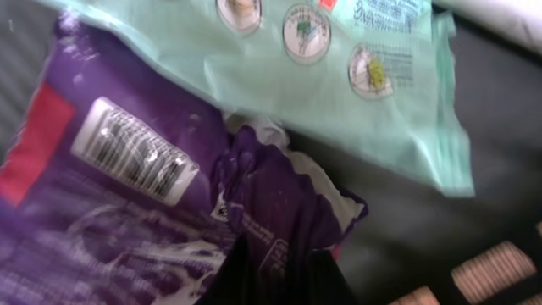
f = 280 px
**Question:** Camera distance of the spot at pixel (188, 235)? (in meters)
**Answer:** 0.135 m.

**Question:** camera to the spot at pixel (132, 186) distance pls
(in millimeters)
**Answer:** 136 mm.

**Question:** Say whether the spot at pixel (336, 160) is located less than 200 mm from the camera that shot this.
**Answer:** Yes.

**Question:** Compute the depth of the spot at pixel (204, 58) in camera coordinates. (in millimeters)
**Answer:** 131 mm.

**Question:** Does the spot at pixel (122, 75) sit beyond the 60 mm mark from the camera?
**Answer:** Yes.

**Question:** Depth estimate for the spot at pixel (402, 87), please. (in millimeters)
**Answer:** 134 mm.

